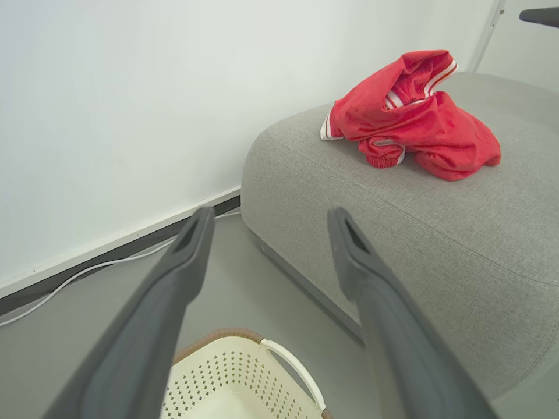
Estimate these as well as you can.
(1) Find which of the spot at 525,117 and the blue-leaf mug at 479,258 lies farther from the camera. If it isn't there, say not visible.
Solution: not visible
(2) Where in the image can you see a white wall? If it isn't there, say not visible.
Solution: 63,116
